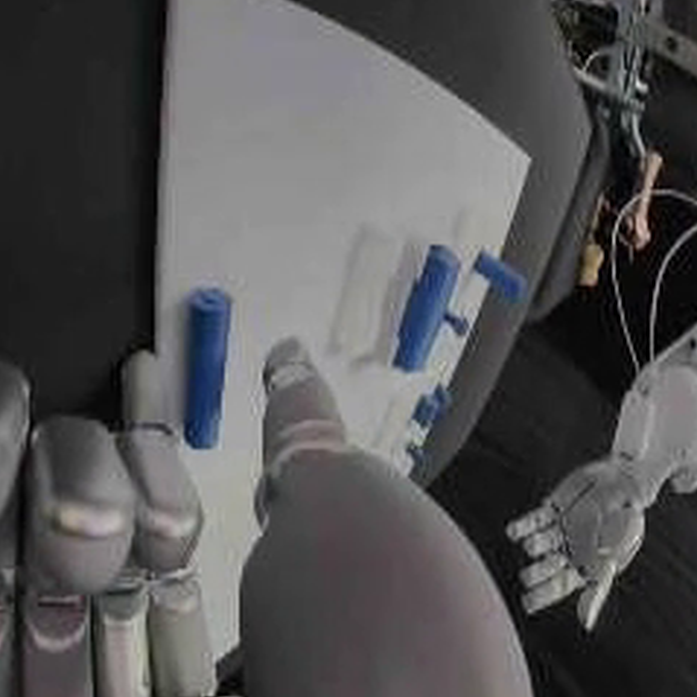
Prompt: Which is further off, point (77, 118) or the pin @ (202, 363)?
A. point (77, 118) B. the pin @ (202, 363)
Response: B

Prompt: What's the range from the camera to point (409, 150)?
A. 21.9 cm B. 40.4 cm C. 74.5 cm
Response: A

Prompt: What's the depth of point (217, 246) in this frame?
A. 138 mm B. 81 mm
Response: A

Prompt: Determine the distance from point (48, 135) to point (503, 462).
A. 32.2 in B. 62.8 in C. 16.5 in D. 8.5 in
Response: B

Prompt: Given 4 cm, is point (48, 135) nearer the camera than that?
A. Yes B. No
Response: B

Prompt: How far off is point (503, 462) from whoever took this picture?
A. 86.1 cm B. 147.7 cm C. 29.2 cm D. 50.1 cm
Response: B

